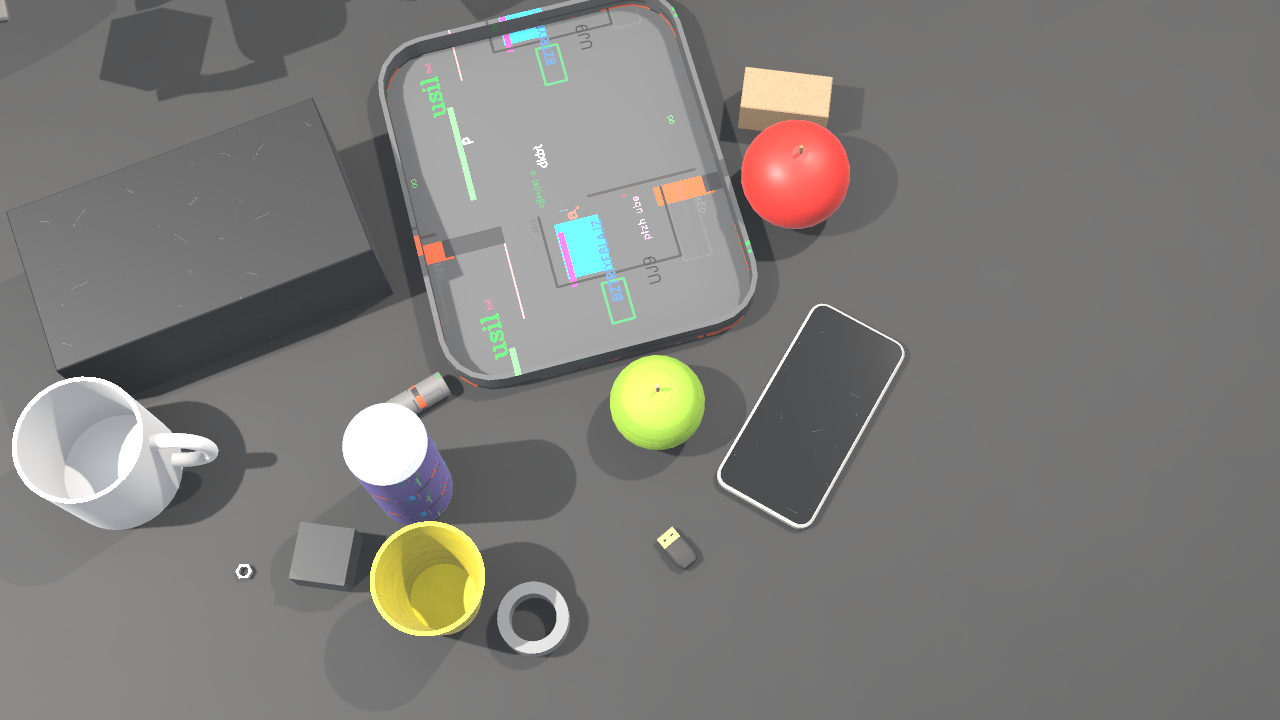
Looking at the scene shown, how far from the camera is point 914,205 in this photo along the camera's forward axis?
1.127m

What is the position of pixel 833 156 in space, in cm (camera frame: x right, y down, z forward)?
(13.6, -14.3, 106.7)

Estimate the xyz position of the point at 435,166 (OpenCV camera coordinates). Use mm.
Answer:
(-153, -145, 1136)

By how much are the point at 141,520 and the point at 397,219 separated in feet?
0.927

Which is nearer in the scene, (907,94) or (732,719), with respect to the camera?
(732,719)

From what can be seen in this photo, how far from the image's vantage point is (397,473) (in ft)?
3.056

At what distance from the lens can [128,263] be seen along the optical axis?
102.4 cm

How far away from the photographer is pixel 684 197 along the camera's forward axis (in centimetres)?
112.7

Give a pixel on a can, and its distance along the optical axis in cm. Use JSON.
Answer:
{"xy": [398, 463], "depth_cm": 93.3}

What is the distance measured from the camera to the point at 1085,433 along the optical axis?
3.523ft

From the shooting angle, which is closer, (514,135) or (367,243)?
(367,243)

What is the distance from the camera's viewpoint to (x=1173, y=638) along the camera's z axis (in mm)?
1030

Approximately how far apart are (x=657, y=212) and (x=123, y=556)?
452mm

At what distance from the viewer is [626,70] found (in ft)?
3.804

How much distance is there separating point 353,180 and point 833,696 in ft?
1.684

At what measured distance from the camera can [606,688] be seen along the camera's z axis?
1.023m

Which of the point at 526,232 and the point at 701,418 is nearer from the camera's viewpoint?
the point at 701,418

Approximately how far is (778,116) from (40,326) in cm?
56.2
